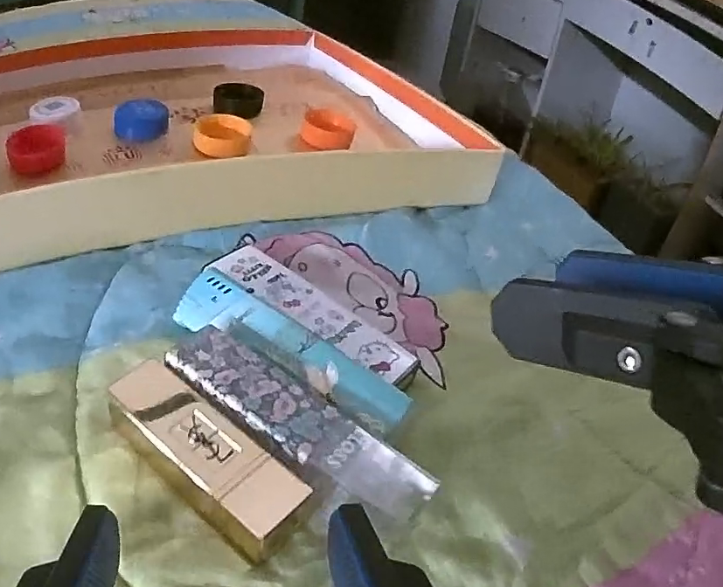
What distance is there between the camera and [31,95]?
0.997 ft

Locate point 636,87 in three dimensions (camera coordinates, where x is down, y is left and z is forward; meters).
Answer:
(-0.640, -0.866, 1.404)

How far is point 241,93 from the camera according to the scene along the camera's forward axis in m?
0.31

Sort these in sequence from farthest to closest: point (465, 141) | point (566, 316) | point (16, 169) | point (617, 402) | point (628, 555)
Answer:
point (465, 141) → point (16, 169) → point (617, 402) → point (628, 555) → point (566, 316)

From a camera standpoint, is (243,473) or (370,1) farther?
(370,1)

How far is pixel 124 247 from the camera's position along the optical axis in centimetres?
19.7

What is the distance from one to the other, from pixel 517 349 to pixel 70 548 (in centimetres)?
10.8

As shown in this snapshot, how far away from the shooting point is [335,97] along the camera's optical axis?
0.36m

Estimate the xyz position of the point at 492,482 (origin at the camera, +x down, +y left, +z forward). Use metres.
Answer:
(0.055, -0.042, 0.154)

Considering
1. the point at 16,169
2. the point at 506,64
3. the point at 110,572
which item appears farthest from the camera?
the point at 506,64

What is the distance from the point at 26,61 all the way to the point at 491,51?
4.958 feet

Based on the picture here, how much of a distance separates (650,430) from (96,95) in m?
0.36

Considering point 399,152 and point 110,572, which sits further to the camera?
point 399,152

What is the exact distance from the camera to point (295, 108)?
32.7 centimetres

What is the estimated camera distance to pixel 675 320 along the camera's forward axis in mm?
87

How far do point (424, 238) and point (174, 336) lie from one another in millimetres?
126

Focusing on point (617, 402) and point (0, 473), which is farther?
point (617, 402)

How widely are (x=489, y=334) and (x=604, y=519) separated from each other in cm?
8.3

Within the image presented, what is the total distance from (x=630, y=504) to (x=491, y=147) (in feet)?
0.63

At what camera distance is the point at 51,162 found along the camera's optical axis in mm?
225

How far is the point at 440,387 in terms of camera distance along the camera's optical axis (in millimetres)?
178

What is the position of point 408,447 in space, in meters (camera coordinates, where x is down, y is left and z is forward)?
(0.045, -0.015, 0.156)

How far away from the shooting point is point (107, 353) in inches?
6.09
